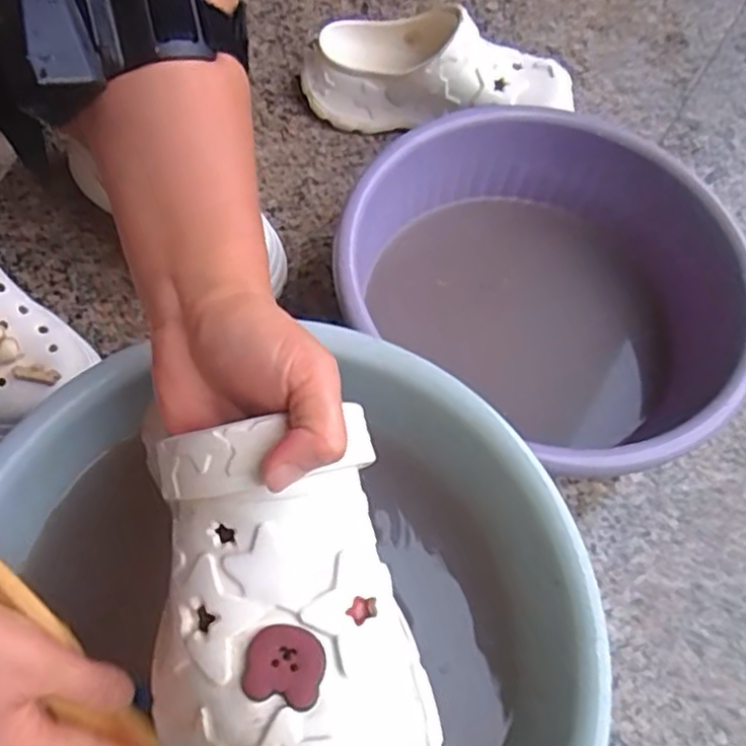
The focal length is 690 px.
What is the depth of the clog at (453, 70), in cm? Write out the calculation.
Opposite edges: (306, 98), (564, 67)
Actual span ~ 23.8 cm
Span in the image = sqrt((564 - 306)**2 + (98 - 67)**2) = 260 px
Depth = focal length * actual span / span in the image = 690 * 23.8 / 260 = 63.2 cm
